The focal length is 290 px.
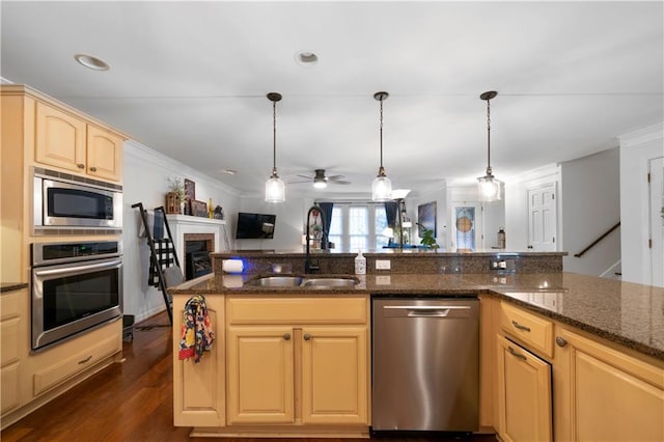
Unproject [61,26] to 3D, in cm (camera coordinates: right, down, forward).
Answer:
(-142, -102, 153)

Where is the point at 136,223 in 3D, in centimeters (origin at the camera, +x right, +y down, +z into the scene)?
(-252, 3, 375)

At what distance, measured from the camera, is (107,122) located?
112 inches

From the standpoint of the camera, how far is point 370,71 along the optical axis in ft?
6.44

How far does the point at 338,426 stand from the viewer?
174 cm

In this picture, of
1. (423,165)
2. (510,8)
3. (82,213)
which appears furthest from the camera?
(423,165)

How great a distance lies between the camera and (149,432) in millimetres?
1776

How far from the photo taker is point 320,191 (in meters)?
8.14

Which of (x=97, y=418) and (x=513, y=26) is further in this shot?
(x=97, y=418)

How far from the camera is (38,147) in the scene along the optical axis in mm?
1943

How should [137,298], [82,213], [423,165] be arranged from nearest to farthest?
[82,213] → [137,298] → [423,165]

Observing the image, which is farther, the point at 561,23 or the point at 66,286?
the point at 66,286

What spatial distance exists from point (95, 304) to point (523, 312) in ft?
9.95

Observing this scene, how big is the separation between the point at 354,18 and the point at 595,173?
16.4ft

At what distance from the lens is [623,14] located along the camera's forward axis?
1.46m

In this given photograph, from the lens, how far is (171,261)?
13.4 ft

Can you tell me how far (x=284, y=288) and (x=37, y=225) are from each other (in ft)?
5.66

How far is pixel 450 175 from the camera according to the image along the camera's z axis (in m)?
5.80

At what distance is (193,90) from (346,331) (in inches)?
81.1

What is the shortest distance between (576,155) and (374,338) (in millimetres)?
4491

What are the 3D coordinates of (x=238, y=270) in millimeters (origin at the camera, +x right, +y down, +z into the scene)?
(-729, 383, 2258)

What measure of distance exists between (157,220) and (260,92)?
2.76 metres

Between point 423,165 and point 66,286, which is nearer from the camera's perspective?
point 66,286
